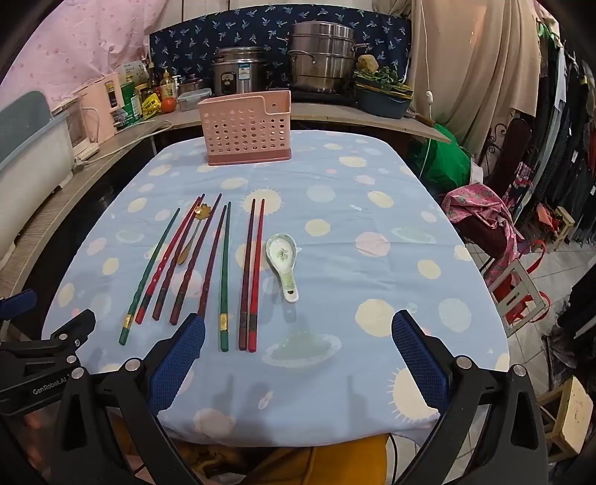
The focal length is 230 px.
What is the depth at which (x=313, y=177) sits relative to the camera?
41.1 centimetres

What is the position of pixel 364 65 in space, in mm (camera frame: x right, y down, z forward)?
(283, -815, 743)

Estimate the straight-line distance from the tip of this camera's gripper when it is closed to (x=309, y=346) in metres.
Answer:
0.097

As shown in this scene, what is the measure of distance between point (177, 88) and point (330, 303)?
4.174 ft

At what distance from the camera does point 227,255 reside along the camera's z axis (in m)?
0.282

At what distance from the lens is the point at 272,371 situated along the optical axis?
190mm

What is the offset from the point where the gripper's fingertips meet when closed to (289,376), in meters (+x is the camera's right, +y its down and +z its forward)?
(-0.011, 0.077, 0.058)

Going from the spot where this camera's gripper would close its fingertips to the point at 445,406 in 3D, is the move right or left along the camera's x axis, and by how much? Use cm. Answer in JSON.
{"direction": "right", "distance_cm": 4.9}

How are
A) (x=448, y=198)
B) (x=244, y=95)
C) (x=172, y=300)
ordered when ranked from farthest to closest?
(x=448, y=198)
(x=244, y=95)
(x=172, y=300)

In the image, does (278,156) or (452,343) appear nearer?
(452,343)

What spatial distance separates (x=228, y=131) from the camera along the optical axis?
405 millimetres

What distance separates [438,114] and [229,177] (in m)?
1.248

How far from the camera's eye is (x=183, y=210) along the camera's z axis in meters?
0.347

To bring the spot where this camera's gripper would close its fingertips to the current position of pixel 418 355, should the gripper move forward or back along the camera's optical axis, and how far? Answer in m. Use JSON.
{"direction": "back", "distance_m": 0.049}

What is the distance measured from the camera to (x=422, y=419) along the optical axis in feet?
0.494

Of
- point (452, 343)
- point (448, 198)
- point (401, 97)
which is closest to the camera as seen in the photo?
point (452, 343)

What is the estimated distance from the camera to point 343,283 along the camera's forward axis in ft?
0.847

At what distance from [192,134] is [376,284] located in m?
0.775

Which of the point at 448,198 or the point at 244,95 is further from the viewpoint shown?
the point at 448,198

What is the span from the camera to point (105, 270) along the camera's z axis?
0.256 meters

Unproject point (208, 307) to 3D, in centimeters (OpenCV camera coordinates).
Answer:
(-9.9, 6.2, 23.2)

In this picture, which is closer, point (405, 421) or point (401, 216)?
point (405, 421)

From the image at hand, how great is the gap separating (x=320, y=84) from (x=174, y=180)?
0.689 metres

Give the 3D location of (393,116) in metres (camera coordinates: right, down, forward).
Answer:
(0.363, -0.518, 0.728)

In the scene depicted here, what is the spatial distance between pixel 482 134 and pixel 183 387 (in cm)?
155.4

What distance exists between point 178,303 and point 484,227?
1.122m

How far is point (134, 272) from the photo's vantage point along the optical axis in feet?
0.847
